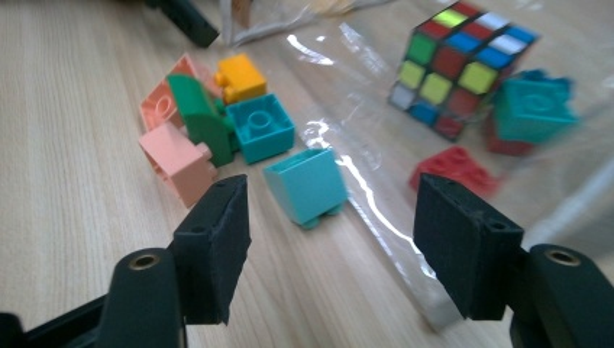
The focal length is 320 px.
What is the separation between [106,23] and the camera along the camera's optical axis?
262 mm

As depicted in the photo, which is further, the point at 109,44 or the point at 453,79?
the point at 109,44

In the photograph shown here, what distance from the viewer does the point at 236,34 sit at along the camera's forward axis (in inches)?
9.84

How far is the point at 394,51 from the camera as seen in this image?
26.4cm

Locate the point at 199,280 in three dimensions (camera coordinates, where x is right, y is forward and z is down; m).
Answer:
(-0.024, 0.070, 0.023)

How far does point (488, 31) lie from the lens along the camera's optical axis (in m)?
0.185

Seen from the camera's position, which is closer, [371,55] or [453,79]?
[453,79]

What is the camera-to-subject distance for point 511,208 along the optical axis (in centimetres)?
18.5

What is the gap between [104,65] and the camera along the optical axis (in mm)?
233

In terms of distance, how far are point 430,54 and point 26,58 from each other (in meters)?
0.285

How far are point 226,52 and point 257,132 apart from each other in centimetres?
10.5

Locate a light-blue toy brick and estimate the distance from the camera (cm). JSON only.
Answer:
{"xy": [307, 183], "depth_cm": 15.7}

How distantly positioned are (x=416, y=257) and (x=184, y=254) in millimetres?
131

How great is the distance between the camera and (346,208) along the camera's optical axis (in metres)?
0.179

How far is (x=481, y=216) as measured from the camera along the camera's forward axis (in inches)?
2.94

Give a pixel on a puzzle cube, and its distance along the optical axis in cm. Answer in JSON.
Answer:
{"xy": [459, 65], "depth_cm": 17.7}

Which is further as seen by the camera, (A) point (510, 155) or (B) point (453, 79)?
(A) point (510, 155)

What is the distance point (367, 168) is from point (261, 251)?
0.081 m

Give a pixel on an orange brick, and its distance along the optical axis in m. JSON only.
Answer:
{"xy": [241, 77], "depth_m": 0.189}

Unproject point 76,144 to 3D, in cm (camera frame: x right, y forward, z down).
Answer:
(-14.2, 19.3, -1.9)

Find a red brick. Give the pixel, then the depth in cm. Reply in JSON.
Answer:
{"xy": [455, 168], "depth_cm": 17.4}
